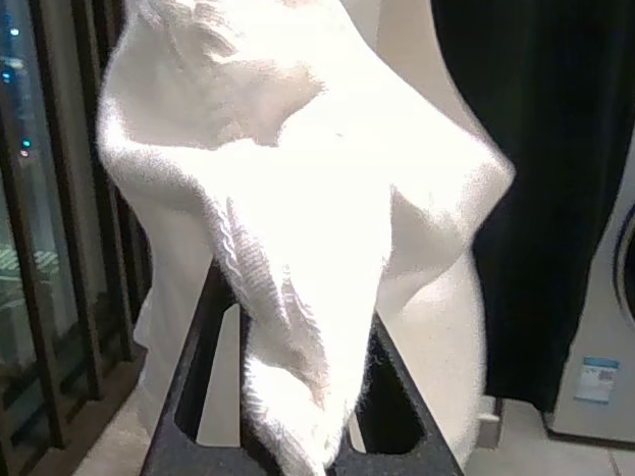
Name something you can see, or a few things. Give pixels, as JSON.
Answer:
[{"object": "black garment", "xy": [543, 109]}]

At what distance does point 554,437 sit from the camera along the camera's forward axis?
151.8cm

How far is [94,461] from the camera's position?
0.968m

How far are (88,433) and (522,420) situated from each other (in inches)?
39.84

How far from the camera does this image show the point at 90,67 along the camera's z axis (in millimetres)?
1006

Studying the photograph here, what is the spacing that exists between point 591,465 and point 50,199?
119.4 centimetres

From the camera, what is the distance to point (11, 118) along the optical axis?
2.609 feet

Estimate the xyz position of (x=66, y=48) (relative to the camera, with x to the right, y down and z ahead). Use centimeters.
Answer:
(-37.2, -28.2, 96.0)

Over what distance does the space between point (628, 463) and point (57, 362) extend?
3.850 feet

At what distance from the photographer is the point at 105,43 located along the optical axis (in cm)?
102.1

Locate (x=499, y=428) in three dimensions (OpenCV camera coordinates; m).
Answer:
(0.391, 0.417, 1.495)

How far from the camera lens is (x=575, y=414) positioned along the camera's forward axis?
4.671 ft

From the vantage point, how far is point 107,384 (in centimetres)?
108.1

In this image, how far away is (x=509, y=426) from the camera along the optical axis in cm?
154.5

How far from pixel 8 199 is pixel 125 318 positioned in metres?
0.407
